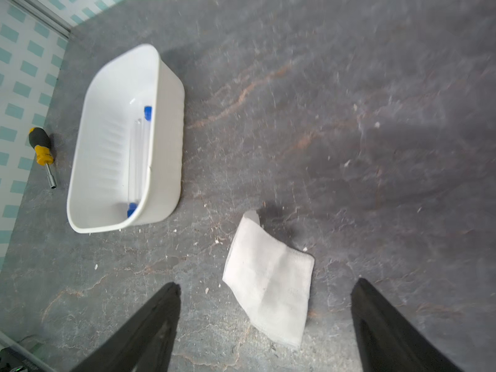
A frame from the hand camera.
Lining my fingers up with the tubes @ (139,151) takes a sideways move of 215 mm left.
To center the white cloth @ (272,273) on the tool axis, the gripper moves 9 mm right and 89 mm down.
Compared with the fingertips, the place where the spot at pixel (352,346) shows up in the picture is lower.
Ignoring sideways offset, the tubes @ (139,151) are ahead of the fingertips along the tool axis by 277 mm.
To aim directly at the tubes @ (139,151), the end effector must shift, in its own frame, down.
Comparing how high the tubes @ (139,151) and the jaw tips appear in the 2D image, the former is higher.
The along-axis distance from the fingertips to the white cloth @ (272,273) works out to 90 mm.
